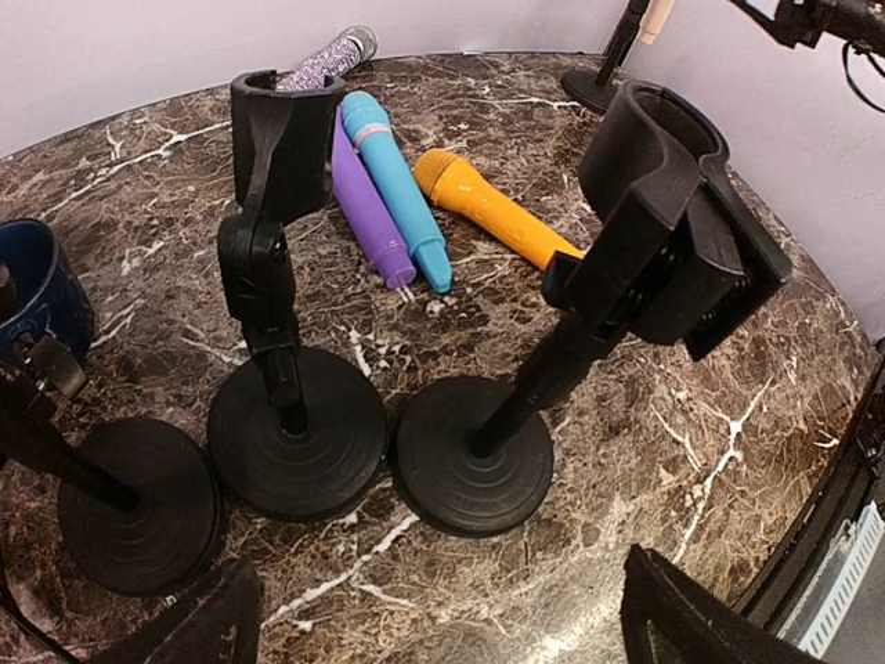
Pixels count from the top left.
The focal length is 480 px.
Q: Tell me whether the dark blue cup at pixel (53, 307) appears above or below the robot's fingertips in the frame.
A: Above
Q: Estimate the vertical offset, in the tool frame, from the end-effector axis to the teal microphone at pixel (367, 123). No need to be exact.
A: 0.10 m up
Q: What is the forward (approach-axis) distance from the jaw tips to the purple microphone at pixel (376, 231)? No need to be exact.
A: 0.29 m
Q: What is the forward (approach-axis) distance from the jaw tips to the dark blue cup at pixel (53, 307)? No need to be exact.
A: 0.15 m
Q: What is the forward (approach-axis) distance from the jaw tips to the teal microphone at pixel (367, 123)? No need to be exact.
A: 0.39 m
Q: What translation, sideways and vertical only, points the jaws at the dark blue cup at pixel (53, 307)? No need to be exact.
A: 0.23 m to the left; 0.01 m up
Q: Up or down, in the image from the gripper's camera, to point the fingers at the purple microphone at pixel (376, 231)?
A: Up
